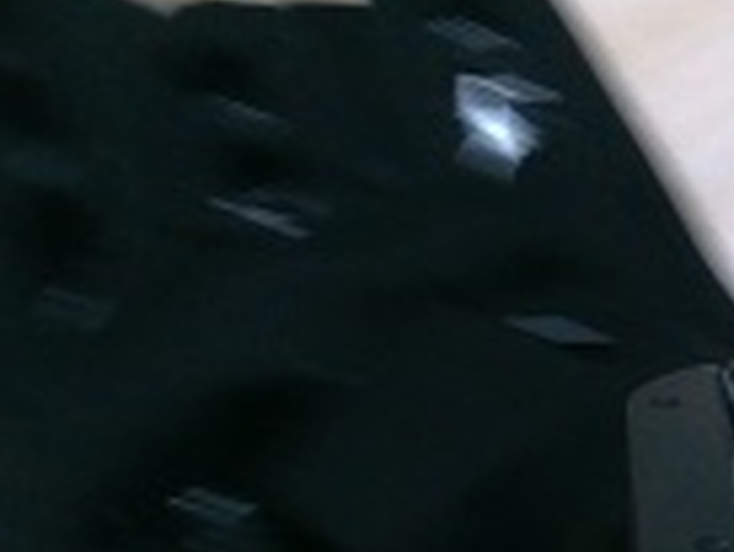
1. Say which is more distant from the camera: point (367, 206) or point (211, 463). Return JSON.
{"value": "point (367, 206)"}
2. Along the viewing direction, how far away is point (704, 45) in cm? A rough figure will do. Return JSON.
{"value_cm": 17}
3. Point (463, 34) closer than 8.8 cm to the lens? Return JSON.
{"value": false}
